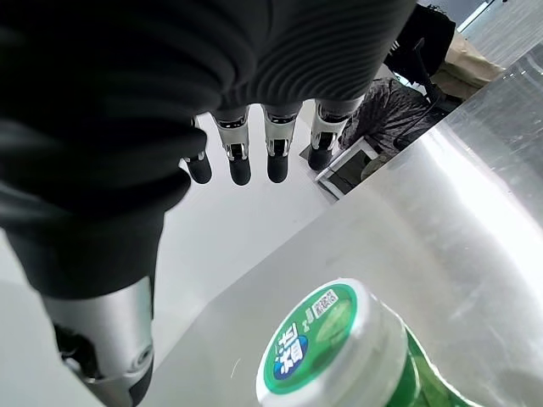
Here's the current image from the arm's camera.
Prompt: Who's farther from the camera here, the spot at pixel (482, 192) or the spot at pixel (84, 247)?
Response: The more distant is the spot at pixel (482, 192).

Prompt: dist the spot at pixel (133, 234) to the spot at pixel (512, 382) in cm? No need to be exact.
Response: Close to 14 centimetres.

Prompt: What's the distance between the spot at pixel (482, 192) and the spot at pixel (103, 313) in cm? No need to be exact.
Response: About 25 centimetres.

